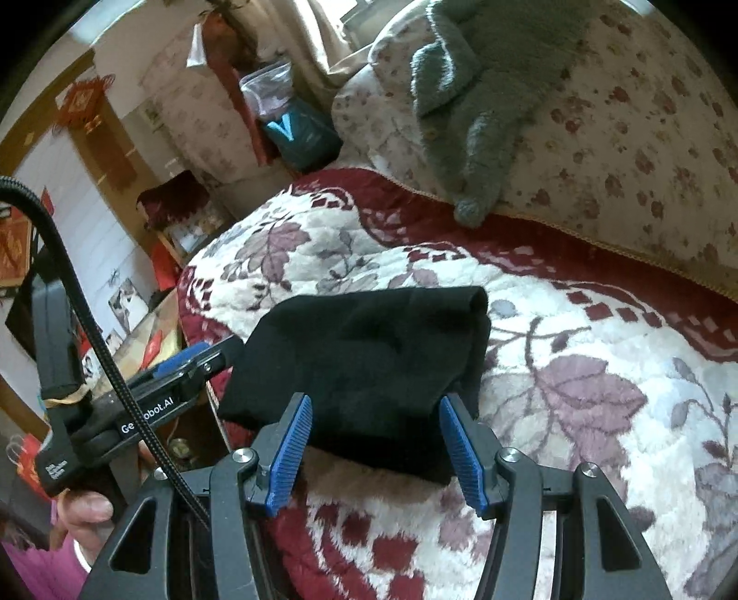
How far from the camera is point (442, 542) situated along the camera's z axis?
5.34 inches

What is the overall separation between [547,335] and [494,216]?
0.26 metres

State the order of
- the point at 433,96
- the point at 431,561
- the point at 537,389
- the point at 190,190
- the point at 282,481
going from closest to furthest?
the point at 282,481
the point at 431,561
the point at 537,389
the point at 433,96
the point at 190,190

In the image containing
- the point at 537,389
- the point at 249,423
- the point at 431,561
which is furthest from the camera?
the point at 249,423

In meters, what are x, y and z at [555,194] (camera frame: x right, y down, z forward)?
(0.255, -0.185, 0.304)

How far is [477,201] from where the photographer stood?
38.3 centimetres

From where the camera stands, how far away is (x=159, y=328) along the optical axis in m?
0.77

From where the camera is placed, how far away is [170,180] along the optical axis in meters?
1.06

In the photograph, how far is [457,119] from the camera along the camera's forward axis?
358mm

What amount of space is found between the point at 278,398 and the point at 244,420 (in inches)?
1.56

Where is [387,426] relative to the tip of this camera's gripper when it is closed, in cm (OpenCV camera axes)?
(0.7, 1.5, 1.1)

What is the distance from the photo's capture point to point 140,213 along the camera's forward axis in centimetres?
95.7

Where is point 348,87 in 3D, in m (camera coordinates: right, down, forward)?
(-0.070, -0.687, 0.596)

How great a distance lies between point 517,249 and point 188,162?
1716 mm

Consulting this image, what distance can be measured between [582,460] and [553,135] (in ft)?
1.32

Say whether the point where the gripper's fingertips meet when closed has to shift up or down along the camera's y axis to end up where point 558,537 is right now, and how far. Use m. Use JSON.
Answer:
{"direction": "down", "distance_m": 0.029}

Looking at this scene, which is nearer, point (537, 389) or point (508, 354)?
point (537, 389)

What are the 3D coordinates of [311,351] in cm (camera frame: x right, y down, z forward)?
(-5.3, 2.1, 24.3)

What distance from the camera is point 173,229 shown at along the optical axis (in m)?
1.07

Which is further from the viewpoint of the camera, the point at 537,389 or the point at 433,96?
the point at 433,96

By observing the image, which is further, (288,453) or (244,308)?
(244,308)

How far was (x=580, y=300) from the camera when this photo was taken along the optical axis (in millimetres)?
230

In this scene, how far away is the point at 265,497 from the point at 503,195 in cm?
46.0

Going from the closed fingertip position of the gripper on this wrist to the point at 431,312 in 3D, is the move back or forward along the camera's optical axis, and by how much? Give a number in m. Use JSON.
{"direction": "forward", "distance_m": 0.053}

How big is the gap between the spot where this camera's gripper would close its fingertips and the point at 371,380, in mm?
58

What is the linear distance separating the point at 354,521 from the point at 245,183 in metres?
1.52

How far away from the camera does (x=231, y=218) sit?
1.32m
